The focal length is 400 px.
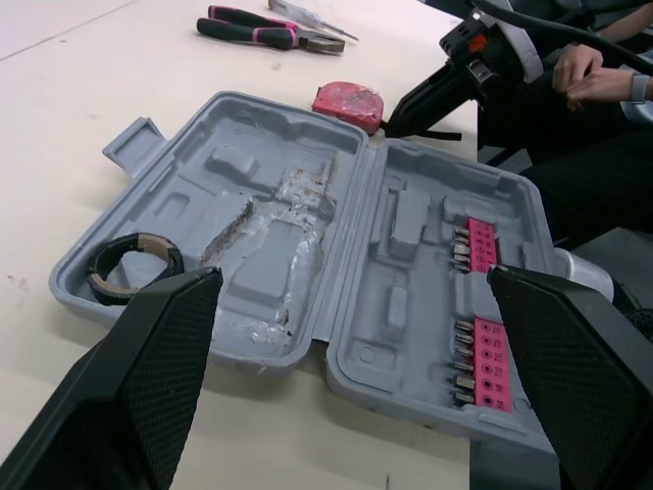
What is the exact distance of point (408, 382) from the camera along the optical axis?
18.5 cm

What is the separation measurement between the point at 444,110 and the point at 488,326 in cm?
18.7

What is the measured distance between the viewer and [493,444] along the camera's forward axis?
165 mm

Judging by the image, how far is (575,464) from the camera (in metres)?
0.068

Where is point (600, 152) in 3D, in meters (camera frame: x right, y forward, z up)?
(0.590, 0.843, 0.194)

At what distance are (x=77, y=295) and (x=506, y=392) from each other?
19.8 cm

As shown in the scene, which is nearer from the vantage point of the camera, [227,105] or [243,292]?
[243,292]

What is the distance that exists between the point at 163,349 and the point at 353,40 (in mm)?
486

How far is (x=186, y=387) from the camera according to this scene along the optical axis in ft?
0.260

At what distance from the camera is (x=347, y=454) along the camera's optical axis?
0.546 ft

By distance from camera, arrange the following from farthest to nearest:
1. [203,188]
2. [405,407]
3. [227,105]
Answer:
[227,105] → [203,188] → [405,407]

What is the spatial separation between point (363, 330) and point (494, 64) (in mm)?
211

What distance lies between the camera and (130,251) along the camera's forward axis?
0.665 feet

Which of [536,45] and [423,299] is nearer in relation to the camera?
[423,299]

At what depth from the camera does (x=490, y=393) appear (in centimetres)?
17.6

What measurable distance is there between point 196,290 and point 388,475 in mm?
128

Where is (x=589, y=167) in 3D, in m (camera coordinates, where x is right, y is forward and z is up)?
(0.560, 0.835, 0.159)

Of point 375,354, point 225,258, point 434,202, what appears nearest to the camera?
point 375,354

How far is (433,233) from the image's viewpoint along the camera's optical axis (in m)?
0.251

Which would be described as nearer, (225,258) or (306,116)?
(225,258)

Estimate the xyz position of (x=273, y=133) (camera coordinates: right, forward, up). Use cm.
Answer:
(-3.7, 30.2, 8.3)

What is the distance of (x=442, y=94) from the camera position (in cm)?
30.7

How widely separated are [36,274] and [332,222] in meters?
0.156
